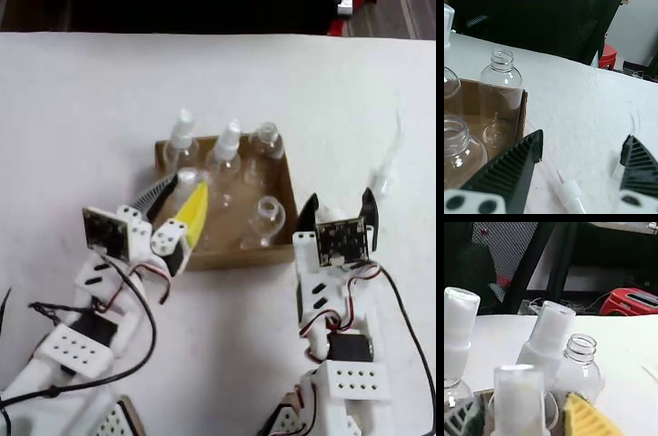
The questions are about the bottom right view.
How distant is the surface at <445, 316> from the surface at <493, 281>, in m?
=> Roughly 0.456 metres.
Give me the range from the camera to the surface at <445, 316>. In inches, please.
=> Roughly 6.6 inches.
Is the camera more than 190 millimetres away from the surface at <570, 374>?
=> Yes.
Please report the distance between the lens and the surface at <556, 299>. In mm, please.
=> Roughly 2075 millimetres.
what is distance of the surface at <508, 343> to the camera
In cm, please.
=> Roughly 42.6 centimetres.
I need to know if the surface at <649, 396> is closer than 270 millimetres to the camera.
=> No.
